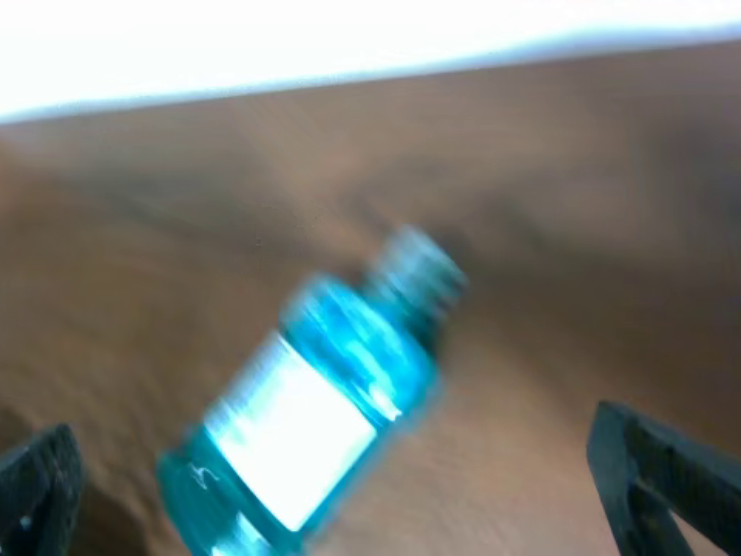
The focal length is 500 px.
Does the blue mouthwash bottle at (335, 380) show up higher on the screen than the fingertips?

yes

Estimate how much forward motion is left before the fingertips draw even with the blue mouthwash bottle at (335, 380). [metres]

0.109 metres

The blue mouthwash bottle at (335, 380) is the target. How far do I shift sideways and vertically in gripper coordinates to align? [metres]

right by 0.005 metres, then down by 0.062 metres

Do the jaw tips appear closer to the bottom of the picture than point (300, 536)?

no

